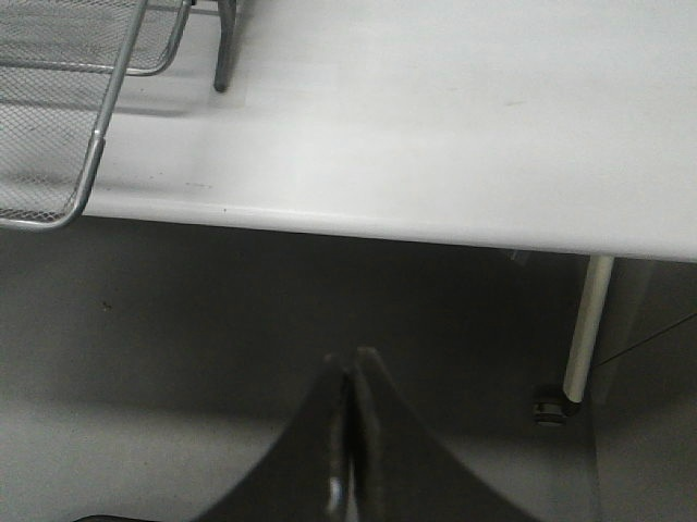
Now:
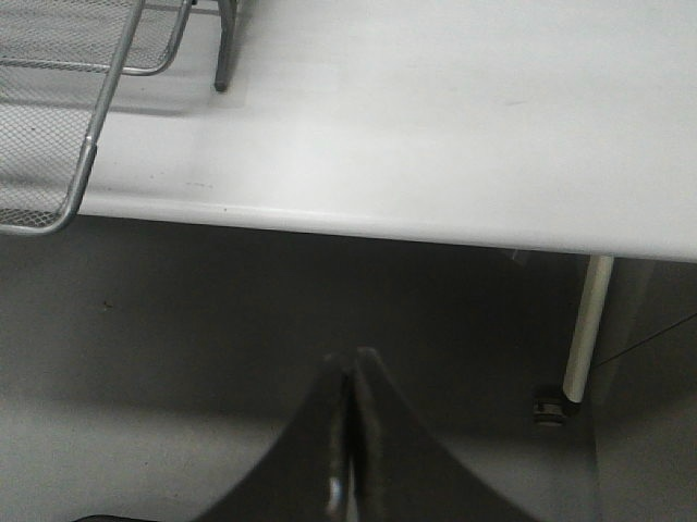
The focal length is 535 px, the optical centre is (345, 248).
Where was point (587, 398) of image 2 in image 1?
[587, 398]
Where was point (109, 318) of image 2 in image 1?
[108, 318]
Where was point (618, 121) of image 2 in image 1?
[618, 121]
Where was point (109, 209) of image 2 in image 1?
[109, 209]
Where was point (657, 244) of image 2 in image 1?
[657, 244]
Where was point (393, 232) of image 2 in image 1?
[393, 232]
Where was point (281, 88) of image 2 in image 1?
[281, 88]
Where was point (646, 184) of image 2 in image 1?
[646, 184]
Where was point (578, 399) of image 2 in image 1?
[578, 399]
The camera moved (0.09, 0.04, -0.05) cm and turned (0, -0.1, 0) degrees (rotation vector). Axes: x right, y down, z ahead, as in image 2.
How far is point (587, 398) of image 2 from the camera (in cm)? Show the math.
Same point in image 1: (587, 398)
Lens distortion: small
With the camera's turn undone = (587, 398) rotated by (0, 0.1, 0) degrees = (588, 398)
Disparity in x = 588 - 587 = 1 px, too small to triangulate
Depth by eye ≈ 96.5 cm
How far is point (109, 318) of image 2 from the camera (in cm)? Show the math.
Same point in image 1: (108, 318)
Lens distortion: small
With the camera's turn undone = (108, 318) rotated by (0, 0.1, 0) degrees = (109, 318)
Disparity in x = 109 - 109 = 0 px, too small to triangulate
Depth by eye ≈ 111.6 cm
